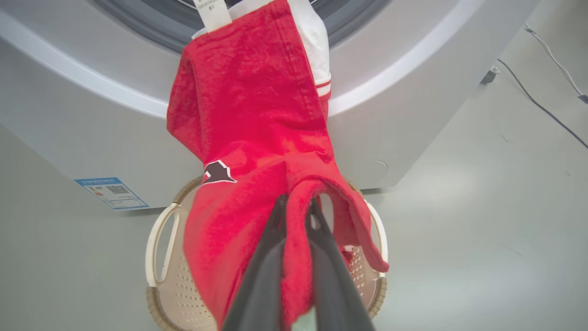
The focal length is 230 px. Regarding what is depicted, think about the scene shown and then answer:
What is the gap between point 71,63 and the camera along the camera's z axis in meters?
0.210

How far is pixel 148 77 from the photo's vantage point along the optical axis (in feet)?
0.781

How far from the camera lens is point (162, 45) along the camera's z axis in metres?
0.219

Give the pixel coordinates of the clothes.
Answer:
(248, 115)

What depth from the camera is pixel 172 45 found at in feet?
0.717

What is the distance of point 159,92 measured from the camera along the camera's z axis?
0.251 m
